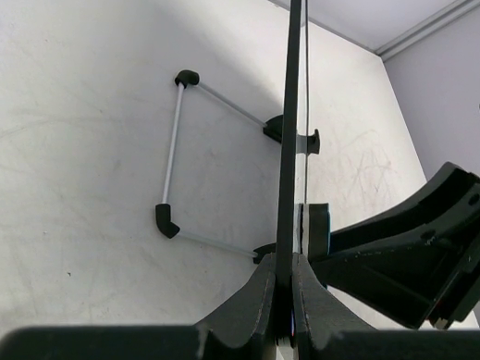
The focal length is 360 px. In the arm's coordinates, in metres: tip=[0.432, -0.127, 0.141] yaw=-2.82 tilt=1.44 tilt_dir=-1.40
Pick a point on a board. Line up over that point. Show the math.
Board: at (292, 131)
Where the gripper would land: (134, 312)
Gap right in the image ~ -0.018 m (measured parallel to the ground, though from here the point appears right of the landing spot)
Gap up in the image ~ 0.045 m
Image right, in the arm's axes = (cos(yaw), sin(yaw)) = (cos(-2.82), sin(-2.82)) = (-0.949, -0.316)
Image up, in the arm's axes = (-sin(yaw), cos(yaw)) = (0.316, -0.949)
Move = gap right * image right + gap up * image up = -0.018 * (-0.949, -0.316) + 0.045 * (0.316, -0.949) = (0.031, -0.037) m
Target = tip + move = (0.432, -0.127) + (0.031, -0.037) = (0.463, -0.164) m
Length of the move = sqrt(0.031**2 + (-0.037)**2) = 0.048 m
Lined up to begin with (within 0.02 m)? 0.048 >= 0.02, so no
